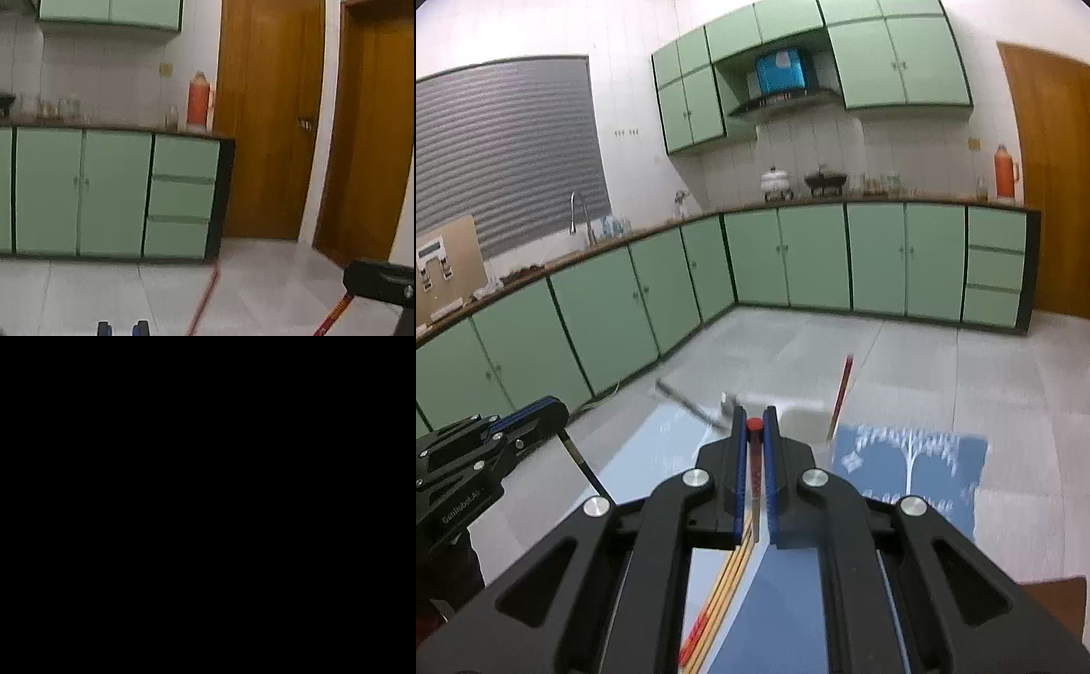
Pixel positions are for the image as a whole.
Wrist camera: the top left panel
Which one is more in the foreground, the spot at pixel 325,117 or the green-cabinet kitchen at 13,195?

The green-cabinet kitchen at 13,195

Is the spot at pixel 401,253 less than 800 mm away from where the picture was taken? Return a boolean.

False

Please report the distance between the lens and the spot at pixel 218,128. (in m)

Roughly 2.668 m

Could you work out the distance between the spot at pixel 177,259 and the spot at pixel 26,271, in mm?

Roughly 882 mm

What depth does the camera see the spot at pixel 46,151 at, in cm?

Roughly 180.0 cm

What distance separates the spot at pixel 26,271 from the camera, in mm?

Roughly 1735 mm

